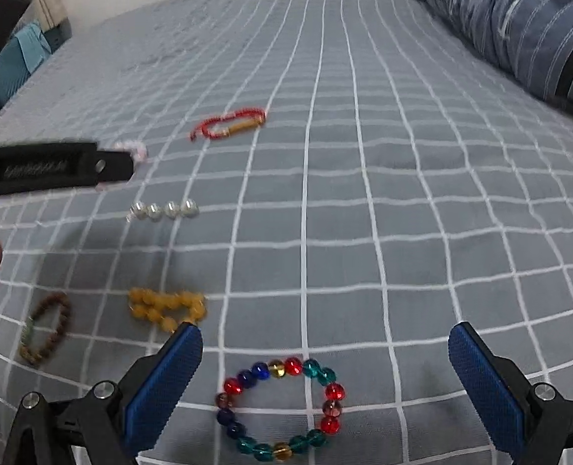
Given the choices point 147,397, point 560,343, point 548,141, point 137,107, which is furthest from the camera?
point 137,107

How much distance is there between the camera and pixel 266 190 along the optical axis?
241mm

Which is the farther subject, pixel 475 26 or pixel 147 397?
pixel 475 26

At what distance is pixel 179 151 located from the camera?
11.39 inches

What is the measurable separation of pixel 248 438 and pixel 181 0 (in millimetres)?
1270

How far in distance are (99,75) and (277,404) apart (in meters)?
0.807

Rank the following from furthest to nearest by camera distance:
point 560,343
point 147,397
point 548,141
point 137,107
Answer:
point 137,107 → point 548,141 → point 560,343 → point 147,397

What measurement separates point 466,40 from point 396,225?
0.649m

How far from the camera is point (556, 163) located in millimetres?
222

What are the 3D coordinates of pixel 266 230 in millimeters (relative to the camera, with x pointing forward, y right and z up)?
(217, -14, 1)

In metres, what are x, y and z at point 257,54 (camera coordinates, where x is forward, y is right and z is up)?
(0.487, -0.063, 0.320)

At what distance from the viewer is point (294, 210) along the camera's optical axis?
22.6 cm

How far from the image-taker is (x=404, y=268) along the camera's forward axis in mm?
186

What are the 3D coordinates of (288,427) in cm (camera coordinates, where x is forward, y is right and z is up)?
(13.5, -0.2, -10.0)

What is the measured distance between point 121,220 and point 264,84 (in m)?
0.259

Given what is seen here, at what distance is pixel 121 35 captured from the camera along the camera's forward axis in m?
0.766

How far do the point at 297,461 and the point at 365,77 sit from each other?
1.400 feet

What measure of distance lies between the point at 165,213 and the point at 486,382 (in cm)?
24.0

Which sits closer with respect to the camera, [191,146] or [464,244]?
[464,244]

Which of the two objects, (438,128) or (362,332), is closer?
(362,332)

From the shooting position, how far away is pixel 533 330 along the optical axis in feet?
0.459

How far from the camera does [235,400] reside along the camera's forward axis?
0.147 meters

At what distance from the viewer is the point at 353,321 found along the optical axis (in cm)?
16.9
